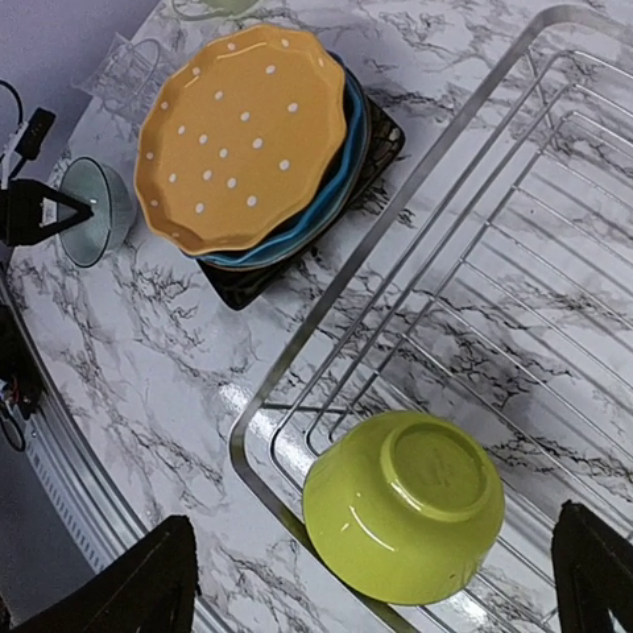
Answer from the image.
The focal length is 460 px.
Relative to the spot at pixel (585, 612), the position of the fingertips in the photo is higher.
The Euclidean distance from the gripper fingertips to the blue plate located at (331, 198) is 25 centimetres.
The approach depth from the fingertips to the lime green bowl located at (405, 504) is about 7 centimetres.
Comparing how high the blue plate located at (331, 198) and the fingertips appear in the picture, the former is higher.
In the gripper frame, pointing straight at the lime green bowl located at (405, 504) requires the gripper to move down.
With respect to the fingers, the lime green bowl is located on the right.
